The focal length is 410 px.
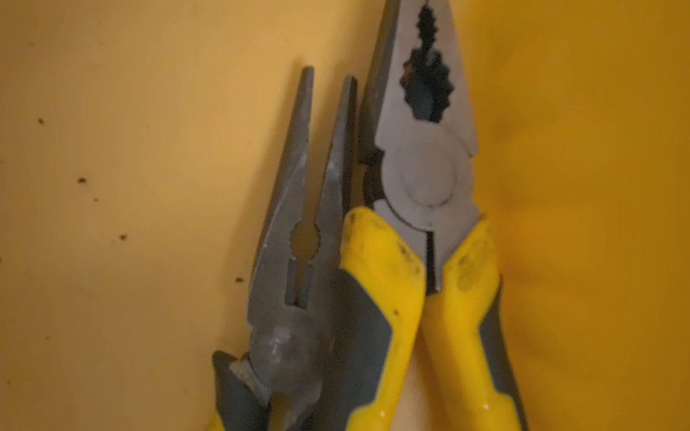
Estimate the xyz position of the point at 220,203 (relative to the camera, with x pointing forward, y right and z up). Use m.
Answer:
(0.103, -0.032, 0.003)

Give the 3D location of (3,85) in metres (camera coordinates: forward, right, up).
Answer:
(0.096, -0.085, 0.030)

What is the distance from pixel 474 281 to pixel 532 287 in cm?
2.1

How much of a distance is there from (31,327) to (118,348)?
23mm

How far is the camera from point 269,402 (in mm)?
98

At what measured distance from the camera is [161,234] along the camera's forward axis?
3.95 inches

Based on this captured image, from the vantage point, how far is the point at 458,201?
0.306ft

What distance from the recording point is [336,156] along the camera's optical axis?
103 mm

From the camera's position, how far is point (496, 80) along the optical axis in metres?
0.11

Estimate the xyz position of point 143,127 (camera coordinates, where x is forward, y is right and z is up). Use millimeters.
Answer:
(101, -51, 21)

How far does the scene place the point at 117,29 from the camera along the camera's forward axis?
101 mm

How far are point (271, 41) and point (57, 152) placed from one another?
0.06 metres

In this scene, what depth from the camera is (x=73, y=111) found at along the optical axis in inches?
3.87

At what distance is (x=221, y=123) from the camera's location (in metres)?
0.10

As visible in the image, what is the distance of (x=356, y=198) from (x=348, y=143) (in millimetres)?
13

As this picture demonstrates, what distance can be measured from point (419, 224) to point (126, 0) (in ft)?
0.29

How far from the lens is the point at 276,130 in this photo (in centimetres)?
10.6

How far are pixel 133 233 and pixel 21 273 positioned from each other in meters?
0.03
